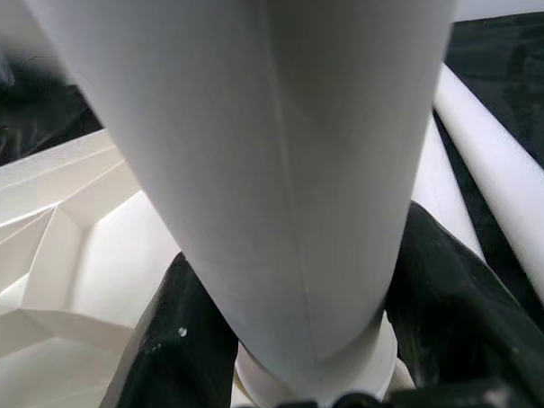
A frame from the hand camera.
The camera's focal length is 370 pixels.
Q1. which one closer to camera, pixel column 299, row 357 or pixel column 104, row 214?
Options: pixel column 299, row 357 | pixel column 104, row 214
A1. pixel column 299, row 357

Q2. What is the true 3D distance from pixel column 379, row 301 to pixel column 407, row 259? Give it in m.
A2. 0.009 metres

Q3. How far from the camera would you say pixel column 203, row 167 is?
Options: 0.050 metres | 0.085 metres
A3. 0.050 metres

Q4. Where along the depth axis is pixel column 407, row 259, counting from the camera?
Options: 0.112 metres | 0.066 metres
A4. 0.066 metres

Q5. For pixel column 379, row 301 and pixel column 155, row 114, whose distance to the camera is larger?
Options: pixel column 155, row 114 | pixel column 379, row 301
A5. pixel column 379, row 301

